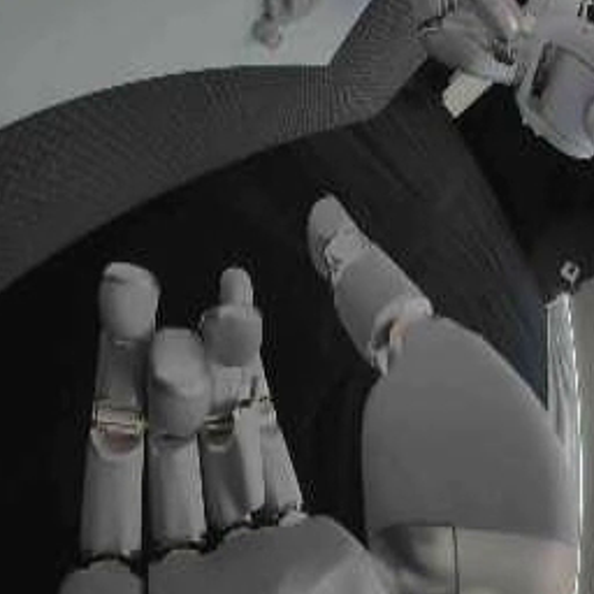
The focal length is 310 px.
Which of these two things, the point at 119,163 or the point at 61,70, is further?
the point at 119,163

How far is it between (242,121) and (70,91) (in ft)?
0.745

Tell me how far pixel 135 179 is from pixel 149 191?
0.035m

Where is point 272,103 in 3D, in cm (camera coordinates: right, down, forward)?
(-3.1, -19.8, 37.3)

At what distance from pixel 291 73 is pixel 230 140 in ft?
0.324

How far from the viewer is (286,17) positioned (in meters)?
0.229

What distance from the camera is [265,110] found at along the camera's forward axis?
1.239 feet

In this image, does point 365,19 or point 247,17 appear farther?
point 365,19

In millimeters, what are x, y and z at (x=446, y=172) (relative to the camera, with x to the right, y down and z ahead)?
(1144, -791, 2198)

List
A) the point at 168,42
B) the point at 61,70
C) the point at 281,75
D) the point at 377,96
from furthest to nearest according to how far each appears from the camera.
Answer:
the point at 377,96 → the point at 281,75 → the point at 168,42 → the point at 61,70

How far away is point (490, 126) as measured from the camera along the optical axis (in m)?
2.362

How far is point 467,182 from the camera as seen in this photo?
7.770 feet

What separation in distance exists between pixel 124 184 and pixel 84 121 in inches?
3.63

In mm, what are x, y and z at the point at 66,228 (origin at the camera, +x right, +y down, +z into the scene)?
(-211, -55, 241)

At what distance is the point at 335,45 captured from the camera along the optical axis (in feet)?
1.158

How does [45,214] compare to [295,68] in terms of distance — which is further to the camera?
[295,68]

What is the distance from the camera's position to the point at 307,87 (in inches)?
15.89

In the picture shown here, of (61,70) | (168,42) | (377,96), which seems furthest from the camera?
(377,96)

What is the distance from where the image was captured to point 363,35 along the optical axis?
37.9 cm

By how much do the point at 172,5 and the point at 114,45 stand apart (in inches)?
1.66

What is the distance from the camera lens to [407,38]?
0.476 metres

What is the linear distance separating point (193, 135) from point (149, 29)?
0.140m

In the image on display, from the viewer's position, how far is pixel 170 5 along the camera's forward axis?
0.539ft
